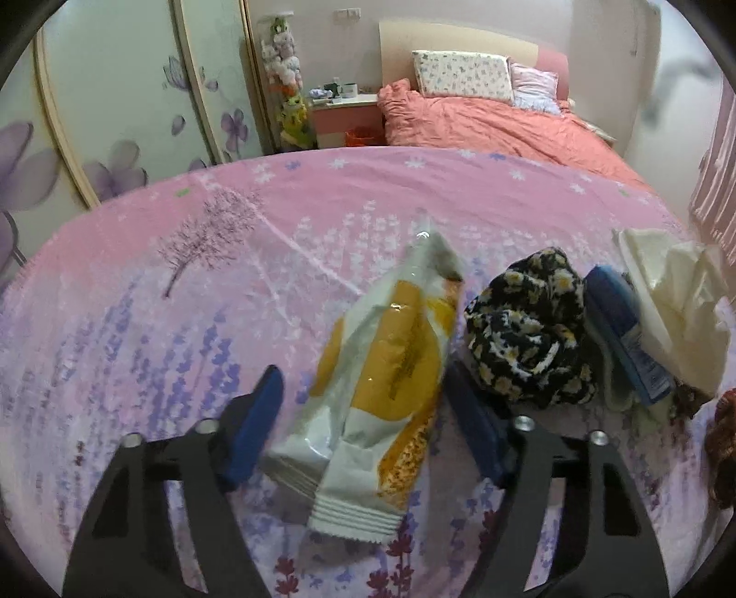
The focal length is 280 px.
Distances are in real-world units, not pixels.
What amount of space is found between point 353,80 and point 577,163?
4.871ft

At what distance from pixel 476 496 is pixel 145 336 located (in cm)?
20.2

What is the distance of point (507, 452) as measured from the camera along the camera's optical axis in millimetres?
66

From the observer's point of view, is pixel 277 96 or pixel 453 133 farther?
pixel 277 96

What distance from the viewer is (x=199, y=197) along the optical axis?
0.25m

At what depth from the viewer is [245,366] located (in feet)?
0.42

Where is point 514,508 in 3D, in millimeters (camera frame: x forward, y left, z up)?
(44, -33, -47)

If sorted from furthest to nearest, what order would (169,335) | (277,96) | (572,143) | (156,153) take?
(277,96) > (572,143) > (156,153) > (169,335)

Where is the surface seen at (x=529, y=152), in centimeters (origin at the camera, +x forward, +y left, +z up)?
(87.3, -65.0, 58.8)

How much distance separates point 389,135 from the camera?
108.8cm

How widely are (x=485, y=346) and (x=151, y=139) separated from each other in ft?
3.86

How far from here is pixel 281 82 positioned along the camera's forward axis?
134.8 centimetres

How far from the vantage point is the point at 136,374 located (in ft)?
0.41

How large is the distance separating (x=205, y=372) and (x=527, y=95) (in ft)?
7.09

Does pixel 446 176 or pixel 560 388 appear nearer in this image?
pixel 560 388

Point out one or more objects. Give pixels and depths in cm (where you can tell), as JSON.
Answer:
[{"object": "pink flowered bedsheet", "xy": [184, 322], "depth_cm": 14.7}, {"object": "coral bed", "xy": [483, 120], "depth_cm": 109.2}, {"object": "black flowered scrunchie", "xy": [529, 322], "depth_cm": 9.4}, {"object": "blue packet", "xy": [621, 331]}]

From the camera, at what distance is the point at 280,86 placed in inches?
54.26

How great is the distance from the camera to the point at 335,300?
151 millimetres
